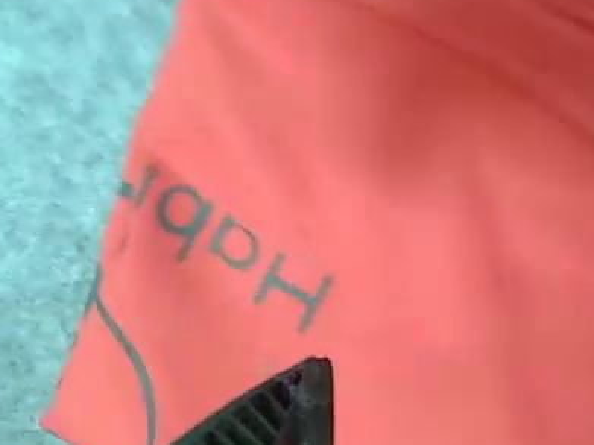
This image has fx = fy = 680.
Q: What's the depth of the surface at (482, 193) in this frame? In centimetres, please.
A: 16.9 centimeters
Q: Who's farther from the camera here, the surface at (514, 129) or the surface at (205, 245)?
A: the surface at (205, 245)
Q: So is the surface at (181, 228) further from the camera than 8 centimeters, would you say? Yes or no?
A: yes
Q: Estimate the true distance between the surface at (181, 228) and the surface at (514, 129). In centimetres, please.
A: 9.1 centimeters
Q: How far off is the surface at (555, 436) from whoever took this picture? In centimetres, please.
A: 17.5 centimeters
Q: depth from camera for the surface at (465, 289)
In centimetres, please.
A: 17.4 centimeters
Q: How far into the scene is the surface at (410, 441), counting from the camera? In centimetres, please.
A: 18.6 centimeters
